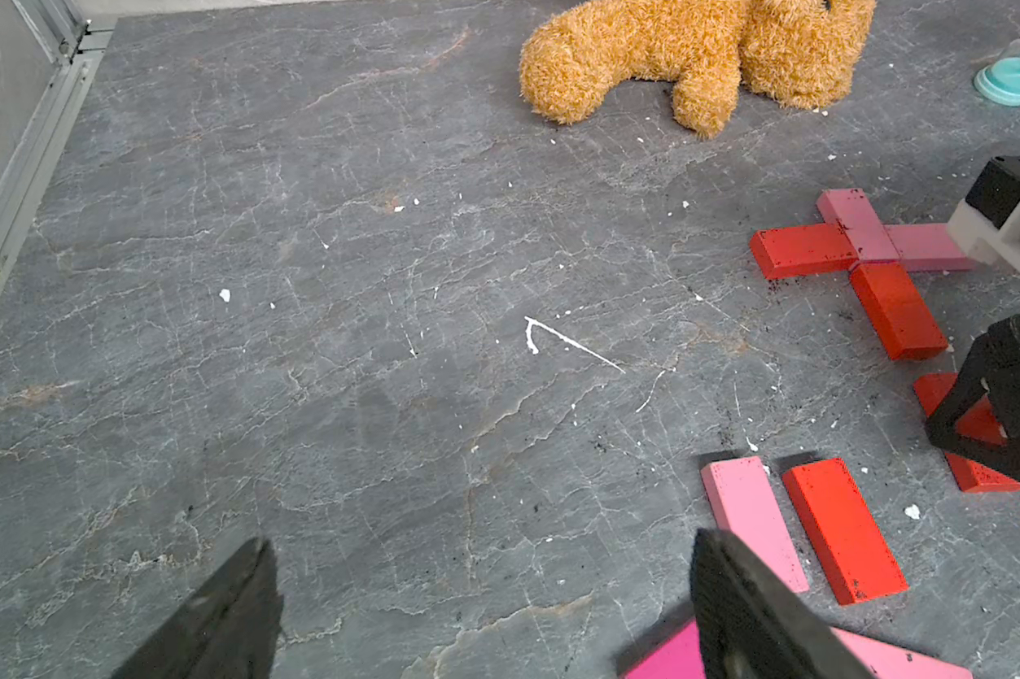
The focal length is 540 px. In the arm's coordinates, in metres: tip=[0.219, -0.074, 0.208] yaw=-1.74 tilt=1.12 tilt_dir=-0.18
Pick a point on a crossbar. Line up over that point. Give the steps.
Crossbar: pixel (870, 241)
Going straight down, the gripper lands at: (483, 654)
Offset right in the image ≈ 0.264 m
Offset up in the image ≈ 0.217 m
Image right, in the arm's axes = (cos(yaw), sin(yaw)) = (cos(-1.74), sin(-1.74)) = (-0.168, -0.986)
Image up, in the arm's axes = (-sin(yaw), cos(yaw)) = (0.986, -0.168)
Move = offset right × image right + offset up × image up = 0.264 × (-0.168, -0.986) + 0.217 × (0.986, -0.168) = (0.170, -0.297) m
Goal = tip + move = (0.219, -0.074) + (0.170, -0.297) = (0.389, -0.371) m
Length of the move = √(0.170² + (-0.297)²) = 0.342 m
Already lined up (within 0.02 m)? 0.342 ≥ 0.02, so no
